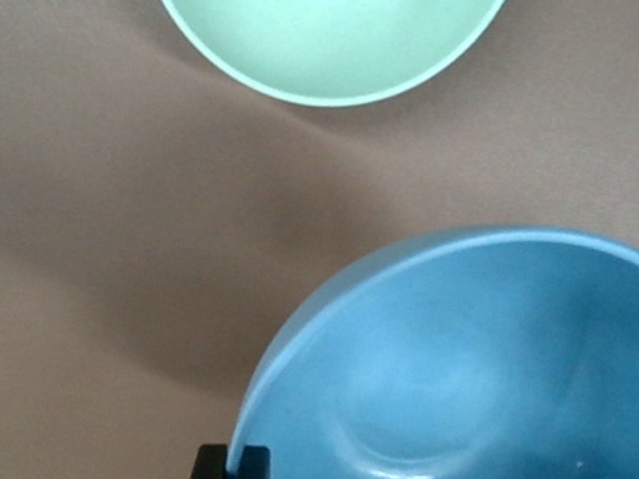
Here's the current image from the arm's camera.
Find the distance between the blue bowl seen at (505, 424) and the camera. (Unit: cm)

20.2 centimetres

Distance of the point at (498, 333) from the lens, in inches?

7.6 inches

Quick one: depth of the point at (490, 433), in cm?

20.3 centimetres

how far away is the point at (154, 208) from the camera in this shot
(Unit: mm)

282 millimetres

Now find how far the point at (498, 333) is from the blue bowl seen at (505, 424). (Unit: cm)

3.3 centimetres

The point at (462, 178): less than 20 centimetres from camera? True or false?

false

